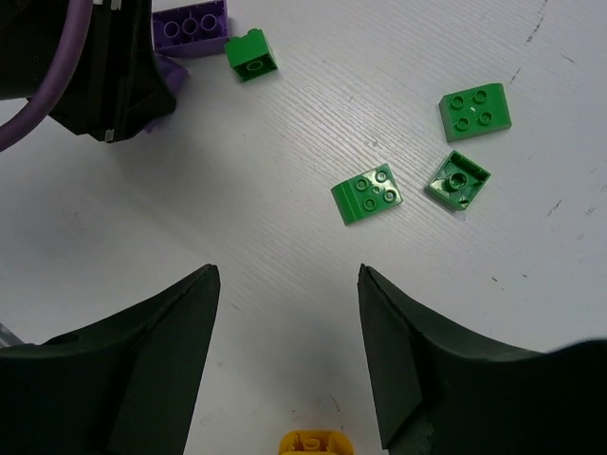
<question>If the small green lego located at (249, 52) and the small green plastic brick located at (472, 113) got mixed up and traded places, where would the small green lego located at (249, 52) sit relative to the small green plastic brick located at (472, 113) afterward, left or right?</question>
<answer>right</answer>
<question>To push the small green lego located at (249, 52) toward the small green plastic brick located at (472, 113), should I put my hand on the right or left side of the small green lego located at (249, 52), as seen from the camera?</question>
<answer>left</answer>
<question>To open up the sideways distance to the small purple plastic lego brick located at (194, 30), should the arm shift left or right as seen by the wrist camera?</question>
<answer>right</answer>
